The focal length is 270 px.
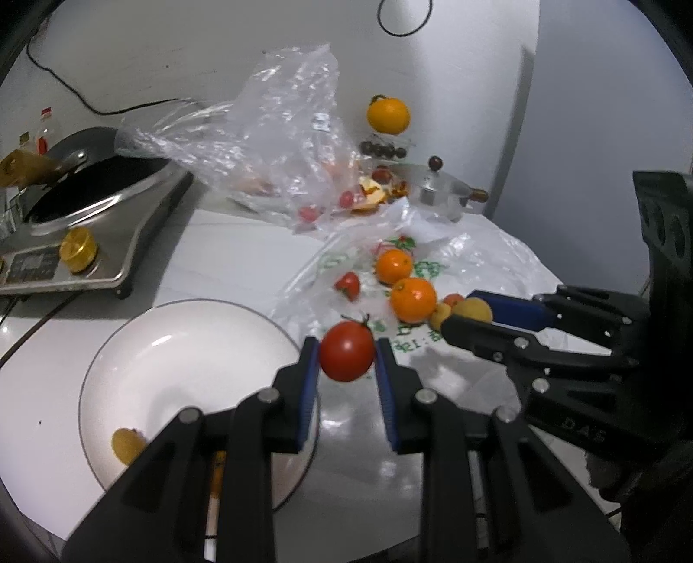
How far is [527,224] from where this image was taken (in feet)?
1.844

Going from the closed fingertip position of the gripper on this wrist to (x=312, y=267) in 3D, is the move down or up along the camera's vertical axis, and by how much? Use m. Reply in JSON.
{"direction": "up", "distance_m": 0.046}

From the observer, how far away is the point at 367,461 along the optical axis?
145 mm

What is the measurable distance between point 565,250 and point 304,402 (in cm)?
67.5

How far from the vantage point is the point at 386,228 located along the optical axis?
0.275 meters

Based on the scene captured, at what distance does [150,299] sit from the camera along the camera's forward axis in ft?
0.735

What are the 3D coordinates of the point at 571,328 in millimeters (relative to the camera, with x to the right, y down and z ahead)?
(139, 30, 117)

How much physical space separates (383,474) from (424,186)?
407 millimetres

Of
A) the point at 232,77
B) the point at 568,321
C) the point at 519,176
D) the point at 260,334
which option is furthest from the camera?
the point at 519,176

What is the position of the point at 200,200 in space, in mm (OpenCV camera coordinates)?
(-261, -144, 413)

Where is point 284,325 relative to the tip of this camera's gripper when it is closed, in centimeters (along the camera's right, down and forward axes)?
(-4.9, 0.2, 8.0)

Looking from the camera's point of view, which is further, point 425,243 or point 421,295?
point 425,243

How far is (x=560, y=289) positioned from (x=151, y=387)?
29.8 cm

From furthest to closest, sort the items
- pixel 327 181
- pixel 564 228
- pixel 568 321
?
pixel 564 228
pixel 327 181
pixel 568 321

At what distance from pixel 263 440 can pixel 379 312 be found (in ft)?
0.672

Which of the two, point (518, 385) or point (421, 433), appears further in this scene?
point (518, 385)

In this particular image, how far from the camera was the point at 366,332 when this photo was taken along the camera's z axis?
0.373ft

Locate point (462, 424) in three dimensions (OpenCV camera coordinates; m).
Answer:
(0.034, 0.042, 0.063)

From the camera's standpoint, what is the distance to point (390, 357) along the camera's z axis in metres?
0.104

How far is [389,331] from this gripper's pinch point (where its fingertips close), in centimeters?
11.9

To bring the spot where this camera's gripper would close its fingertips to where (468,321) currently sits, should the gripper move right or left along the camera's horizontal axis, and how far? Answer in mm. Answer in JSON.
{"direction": "right", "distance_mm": 64}

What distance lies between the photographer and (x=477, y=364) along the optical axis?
0.220m

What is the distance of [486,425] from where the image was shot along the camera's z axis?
0.065 meters

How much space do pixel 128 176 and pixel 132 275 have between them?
0.141 meters

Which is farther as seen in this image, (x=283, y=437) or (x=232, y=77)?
(x=232, y=77)

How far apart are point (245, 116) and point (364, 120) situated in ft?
1.409

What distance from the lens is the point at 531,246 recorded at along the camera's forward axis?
22.16 inches
